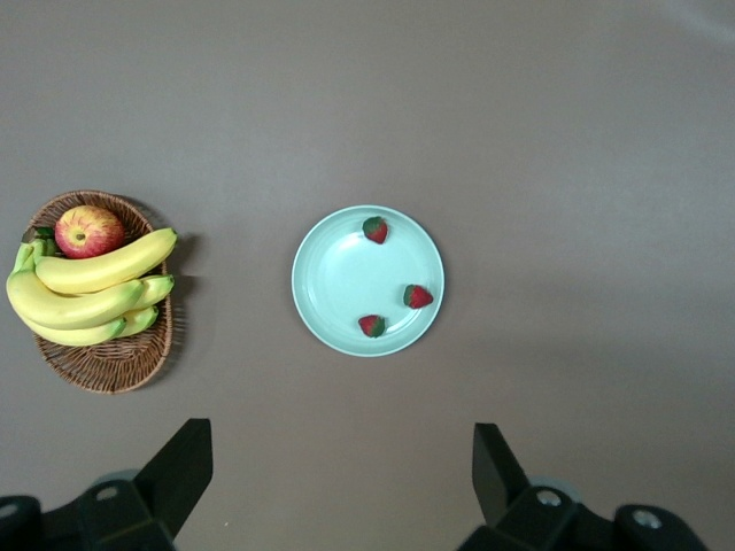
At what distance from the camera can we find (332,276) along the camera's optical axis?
0.598 meters

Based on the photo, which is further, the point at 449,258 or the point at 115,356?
the point at 115,356

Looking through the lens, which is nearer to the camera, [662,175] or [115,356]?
[662,175]

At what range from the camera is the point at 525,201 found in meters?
0.575

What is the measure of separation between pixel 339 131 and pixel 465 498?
0.535m

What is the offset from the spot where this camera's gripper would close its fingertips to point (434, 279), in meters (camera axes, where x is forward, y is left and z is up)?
(0.416, -0.093, 0.063)

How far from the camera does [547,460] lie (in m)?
0.612

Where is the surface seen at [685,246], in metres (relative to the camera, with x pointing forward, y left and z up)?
(0.571, -0.406, 0.044)

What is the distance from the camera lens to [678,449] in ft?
1.961

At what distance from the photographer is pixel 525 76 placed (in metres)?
0.557

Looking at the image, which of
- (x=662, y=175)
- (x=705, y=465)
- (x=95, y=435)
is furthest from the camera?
(x=95, y=435)

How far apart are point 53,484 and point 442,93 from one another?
2.616 feet

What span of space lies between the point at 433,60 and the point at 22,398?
755 millimetres

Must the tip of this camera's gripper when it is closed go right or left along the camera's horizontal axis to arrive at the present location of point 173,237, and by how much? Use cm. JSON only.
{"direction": "left", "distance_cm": 24.0}

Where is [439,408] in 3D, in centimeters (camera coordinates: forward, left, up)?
(61.4, -9.4, -17.6)

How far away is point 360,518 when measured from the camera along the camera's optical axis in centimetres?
64.1

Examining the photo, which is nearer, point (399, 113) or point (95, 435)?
point (399, 113)

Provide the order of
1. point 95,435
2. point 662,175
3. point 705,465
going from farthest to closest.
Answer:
point 95,435 > point 705,465 > point 662,175

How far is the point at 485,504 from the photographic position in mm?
133

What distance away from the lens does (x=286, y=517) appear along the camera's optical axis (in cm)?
64.9

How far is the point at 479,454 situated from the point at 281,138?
0.529m

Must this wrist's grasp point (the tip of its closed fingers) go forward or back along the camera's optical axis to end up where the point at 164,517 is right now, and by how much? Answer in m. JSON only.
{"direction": "back", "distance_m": 0.047}

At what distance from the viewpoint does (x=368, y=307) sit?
59.9 centimetres

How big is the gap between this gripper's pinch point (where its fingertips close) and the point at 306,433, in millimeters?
499

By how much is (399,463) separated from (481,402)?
0.146 meters

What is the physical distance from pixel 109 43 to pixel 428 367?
0.609 metres

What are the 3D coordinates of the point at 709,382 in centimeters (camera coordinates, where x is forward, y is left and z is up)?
(58.5, -44.9, -13.6)
